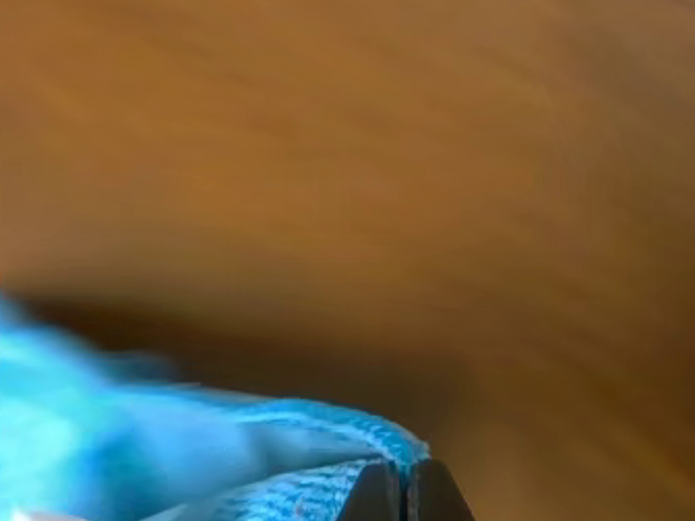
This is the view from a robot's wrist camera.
Q: Is point 658,435 more than 60 centimetres from where the picture was taken?
(A) Yes
(B) No
A: B
Q: Is point 528,156 or point 505,433 the nearer one?
(A) point 528,156
(B) point 505,433
A: B
Q: Is point 96,54 further back in the scene than point 588,478?
(A) No
(B) Yes
A: B
Q: For this image, determine the depth of point 369,338.
(A) 31.4 centimetres
(B) 16.1 centimetres
A: A
Q: how far away is point 602,354 from the camera in this shot
(A) 15.2 centimetres
(B) 32.0 centimetres
A: B
Q: how far away is point 602,354 from point 505,433
(A) 2.0 centimetres
(B) 6.4 centimetres
(C) 3.6 centimetres
(D) 11.5 centimetres
A: B
